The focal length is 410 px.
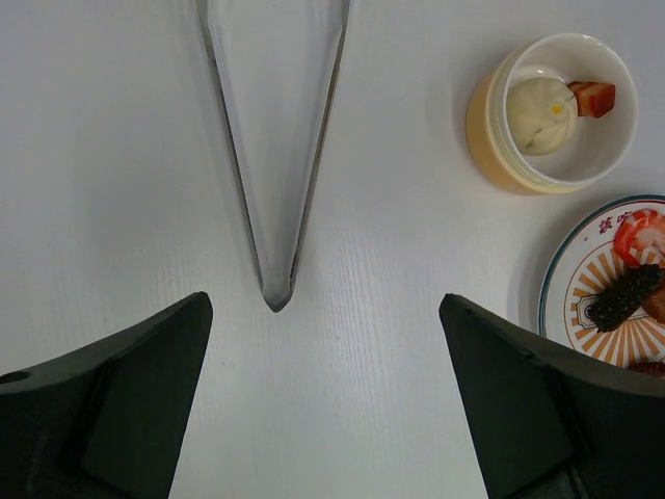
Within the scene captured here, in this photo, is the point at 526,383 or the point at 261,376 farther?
the point at 261,376

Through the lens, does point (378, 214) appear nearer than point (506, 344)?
No

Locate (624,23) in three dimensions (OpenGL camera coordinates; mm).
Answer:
(256, 202, -353)

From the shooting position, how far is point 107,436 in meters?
0.080

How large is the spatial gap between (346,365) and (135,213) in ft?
0.659

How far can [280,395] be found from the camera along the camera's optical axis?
1.055ft

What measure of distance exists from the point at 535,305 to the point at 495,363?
0.282 m

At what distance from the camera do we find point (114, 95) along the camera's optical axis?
0.296 metres

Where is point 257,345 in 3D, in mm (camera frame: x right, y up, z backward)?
(-60, -72, -317)

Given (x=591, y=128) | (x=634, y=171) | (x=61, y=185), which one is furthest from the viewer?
(x=634, y=171)

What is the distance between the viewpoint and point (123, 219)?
0.984 ft

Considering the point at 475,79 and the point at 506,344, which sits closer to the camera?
the point at 506,344

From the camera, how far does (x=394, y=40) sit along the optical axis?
32.4cm

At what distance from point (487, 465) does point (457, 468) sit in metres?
0.277

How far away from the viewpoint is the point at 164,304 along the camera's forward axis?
0.306m

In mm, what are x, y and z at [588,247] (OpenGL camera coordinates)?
(222, 5, -349)

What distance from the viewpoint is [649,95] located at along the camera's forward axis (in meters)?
0.359

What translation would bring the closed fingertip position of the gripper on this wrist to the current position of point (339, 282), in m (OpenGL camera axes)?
(0.006, -0.004, -0.176)

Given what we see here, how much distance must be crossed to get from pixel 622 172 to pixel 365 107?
24.1 centimetres

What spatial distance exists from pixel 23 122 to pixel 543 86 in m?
0.380

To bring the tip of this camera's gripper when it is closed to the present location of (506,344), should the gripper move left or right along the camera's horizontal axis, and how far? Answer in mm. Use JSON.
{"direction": "right", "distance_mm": 44}

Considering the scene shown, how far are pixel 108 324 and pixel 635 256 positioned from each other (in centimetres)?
44.0

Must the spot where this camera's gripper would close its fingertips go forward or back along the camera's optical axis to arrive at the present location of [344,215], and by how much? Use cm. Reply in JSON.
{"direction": "forward", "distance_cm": 17.5}

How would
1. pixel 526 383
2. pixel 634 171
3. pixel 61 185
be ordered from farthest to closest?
pixel 634 171 → pixel 61 185 → pixel 526 383

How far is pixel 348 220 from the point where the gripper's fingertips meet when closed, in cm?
18.1

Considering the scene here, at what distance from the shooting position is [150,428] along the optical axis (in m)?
0.099

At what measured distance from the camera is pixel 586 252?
35.0 cm
